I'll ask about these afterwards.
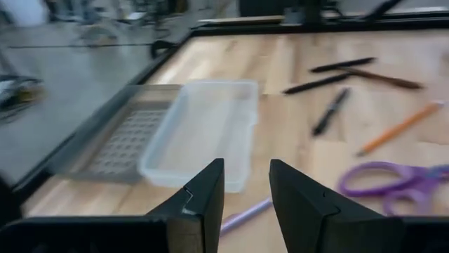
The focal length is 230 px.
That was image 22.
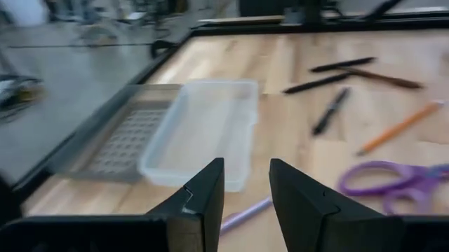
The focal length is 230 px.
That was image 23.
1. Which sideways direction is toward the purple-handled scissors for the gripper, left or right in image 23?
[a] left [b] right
b
